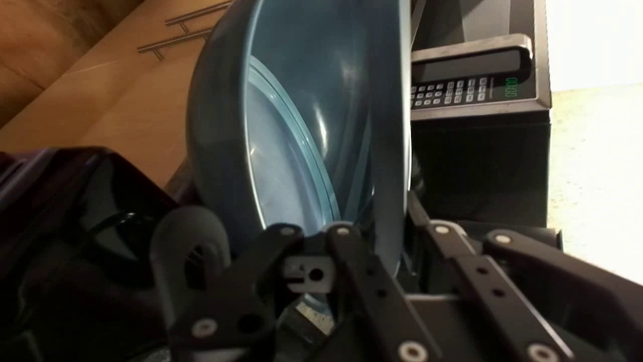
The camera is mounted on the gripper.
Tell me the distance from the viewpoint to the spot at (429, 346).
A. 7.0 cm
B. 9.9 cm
A
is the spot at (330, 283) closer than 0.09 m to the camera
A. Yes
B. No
B
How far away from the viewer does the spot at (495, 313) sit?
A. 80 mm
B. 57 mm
A
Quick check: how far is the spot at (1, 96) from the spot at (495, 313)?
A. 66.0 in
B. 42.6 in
B
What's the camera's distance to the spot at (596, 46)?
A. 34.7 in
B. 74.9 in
A
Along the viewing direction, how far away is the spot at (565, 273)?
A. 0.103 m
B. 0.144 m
A
